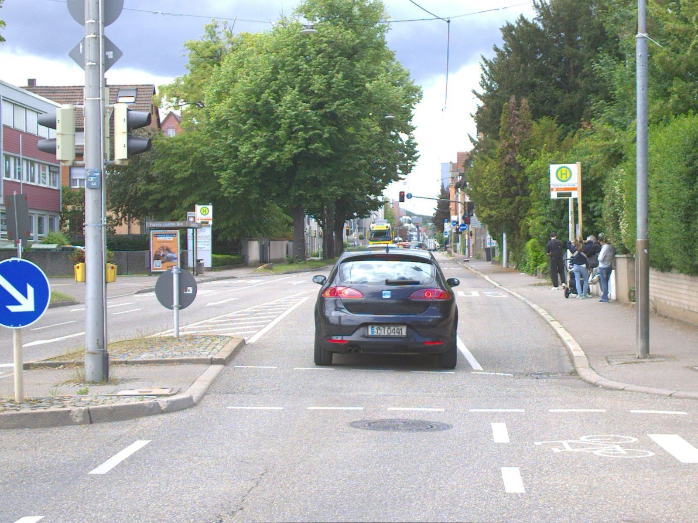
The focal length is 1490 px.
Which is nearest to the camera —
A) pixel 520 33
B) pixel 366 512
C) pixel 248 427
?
pixel 366 512

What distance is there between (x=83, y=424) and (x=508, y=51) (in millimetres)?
63854

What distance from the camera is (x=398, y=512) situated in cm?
853

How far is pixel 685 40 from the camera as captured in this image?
107 feet

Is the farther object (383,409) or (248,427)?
(383,409)

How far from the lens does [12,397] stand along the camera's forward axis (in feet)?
48.5

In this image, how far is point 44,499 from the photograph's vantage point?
890cm

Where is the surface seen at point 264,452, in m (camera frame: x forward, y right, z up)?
(10.93, -0.62, -1.39)

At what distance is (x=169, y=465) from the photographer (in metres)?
10.2

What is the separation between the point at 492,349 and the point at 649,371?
4.41 meters

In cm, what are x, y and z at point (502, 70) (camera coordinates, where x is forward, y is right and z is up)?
(7467, 768, 950)

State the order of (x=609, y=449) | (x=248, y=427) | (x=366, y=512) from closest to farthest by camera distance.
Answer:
(x=366, y=512) → (x=609, y=449) → (x=248, y=427)

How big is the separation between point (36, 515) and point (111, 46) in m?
7.98

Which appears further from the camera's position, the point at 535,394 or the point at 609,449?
the point at 535,394

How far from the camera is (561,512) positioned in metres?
8.54

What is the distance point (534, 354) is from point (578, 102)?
181 feet

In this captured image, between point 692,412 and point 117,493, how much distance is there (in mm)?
6315

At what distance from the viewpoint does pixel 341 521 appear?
8.26 m

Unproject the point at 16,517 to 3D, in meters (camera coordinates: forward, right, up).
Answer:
(8.34, -1.85, -1.42)

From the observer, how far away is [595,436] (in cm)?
1190

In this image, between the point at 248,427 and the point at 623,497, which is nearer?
the point at 623,497

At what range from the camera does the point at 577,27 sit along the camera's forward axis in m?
75.6

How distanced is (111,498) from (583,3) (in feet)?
226
